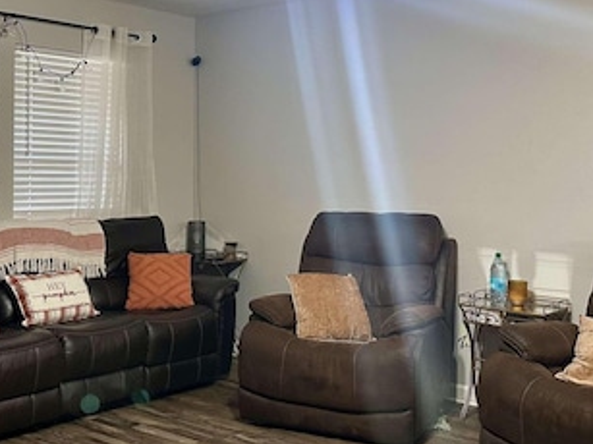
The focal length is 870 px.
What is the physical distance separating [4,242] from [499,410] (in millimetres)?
2775

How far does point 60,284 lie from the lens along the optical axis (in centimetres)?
488

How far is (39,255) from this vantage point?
496cm

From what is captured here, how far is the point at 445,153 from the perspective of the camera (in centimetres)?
530

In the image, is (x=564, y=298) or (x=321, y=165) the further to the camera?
(x=321, y=165)

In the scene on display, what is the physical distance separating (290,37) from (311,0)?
0.29m

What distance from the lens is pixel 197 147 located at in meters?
6.51

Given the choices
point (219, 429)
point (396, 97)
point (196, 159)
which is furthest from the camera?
point (196, 159)

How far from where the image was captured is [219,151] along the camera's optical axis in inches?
251

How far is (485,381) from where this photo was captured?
3.93 m

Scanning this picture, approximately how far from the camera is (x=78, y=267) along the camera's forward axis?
514 cm

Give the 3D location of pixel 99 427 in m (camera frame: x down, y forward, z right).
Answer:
(1.06, 4.47, -1.02)

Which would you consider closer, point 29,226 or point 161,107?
point 29,226

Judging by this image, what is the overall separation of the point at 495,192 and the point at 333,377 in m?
1.54

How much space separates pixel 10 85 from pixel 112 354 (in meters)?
1.81

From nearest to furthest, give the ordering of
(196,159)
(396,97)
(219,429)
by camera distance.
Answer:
1. (219,429)
2. (396,97)
3. (196,159)

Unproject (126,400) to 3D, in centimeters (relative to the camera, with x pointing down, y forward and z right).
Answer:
(100, 487, -95)

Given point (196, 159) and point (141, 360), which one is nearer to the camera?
point (141, 360)

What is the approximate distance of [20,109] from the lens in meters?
5.27

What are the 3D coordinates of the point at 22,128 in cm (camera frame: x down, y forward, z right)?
(-58, 529, -172)

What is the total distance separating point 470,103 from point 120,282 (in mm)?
2373

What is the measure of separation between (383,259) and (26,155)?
2.29m

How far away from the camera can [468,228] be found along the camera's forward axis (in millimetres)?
5219
